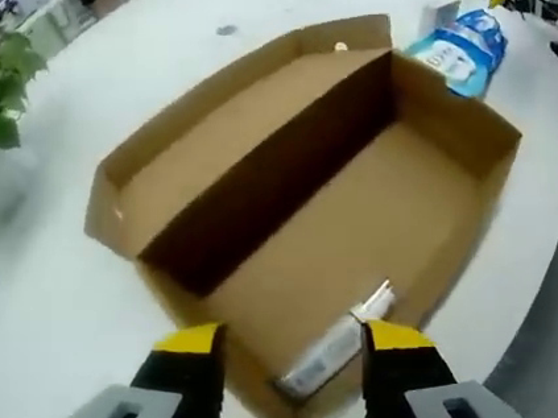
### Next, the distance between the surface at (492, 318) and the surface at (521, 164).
7.9 inches

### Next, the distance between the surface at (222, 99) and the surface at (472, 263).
13.0 inches

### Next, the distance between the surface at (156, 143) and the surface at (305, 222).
7.5 inches

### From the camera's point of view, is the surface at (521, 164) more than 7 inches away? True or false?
true

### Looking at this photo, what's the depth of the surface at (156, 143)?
11.5 inches

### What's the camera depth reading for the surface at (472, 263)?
8.6 inches

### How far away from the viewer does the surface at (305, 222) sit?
10.1 inches

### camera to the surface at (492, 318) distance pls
7.6 inches

